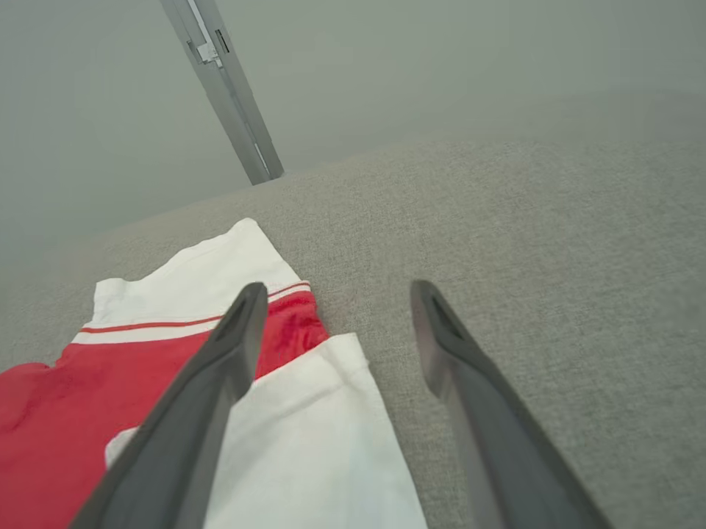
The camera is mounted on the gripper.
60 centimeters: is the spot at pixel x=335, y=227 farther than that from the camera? No
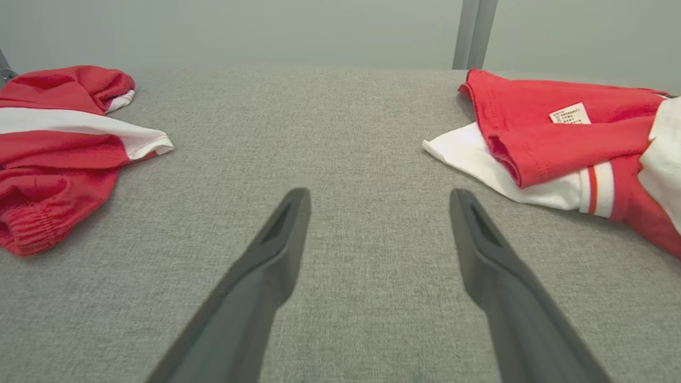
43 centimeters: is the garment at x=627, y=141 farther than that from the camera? No
